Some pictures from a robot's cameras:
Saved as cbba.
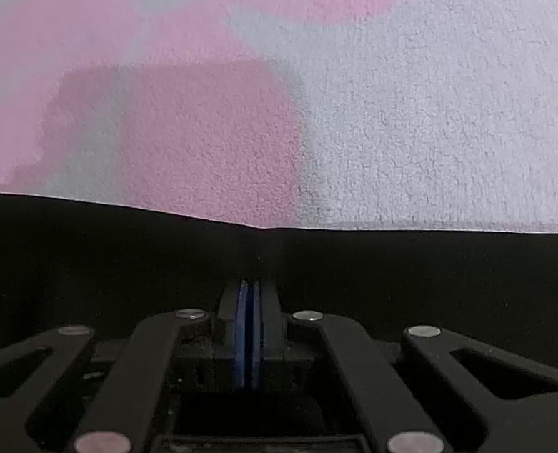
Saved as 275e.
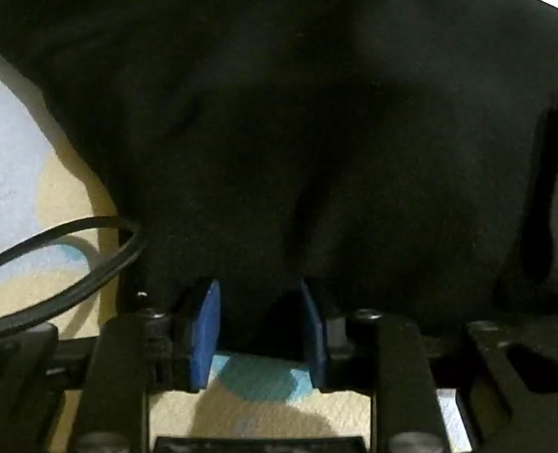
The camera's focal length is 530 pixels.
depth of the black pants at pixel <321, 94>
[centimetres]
19.5 cm
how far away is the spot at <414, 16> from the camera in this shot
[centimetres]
20.9 cm
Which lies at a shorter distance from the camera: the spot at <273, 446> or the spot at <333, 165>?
the spot at <273, 446>
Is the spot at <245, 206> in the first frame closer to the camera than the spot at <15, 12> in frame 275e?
yes
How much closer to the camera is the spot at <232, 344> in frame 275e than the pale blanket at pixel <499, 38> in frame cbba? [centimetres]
5.3 cm
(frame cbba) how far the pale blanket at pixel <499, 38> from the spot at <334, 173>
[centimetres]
9.5 cm
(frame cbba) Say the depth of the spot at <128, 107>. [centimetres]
20.7 cm
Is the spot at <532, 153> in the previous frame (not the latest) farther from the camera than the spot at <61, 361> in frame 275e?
yes
